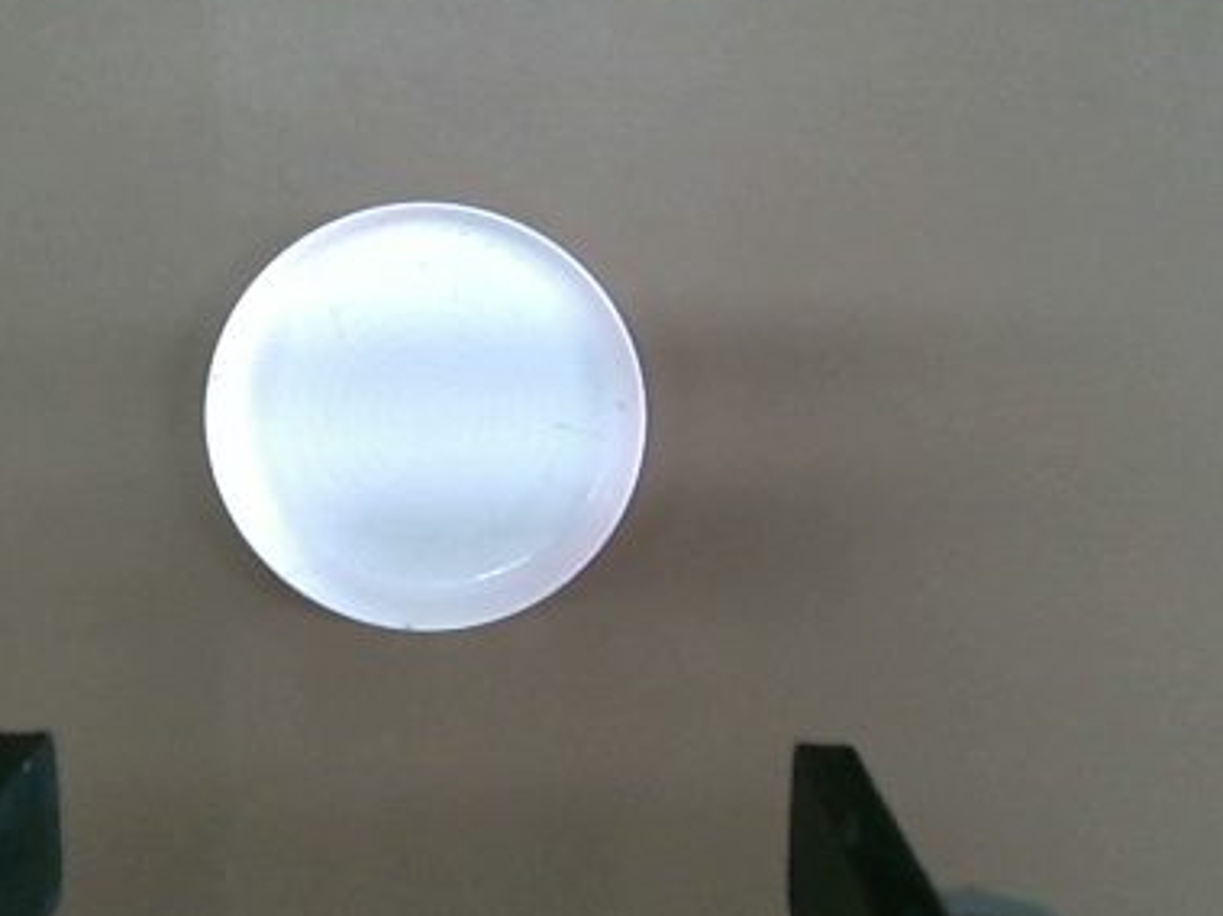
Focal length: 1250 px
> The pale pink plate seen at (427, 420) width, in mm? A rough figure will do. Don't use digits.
one hundred eighty-eight millimetres
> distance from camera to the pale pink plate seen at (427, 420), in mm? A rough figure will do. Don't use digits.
five hundred forty-three millimetres
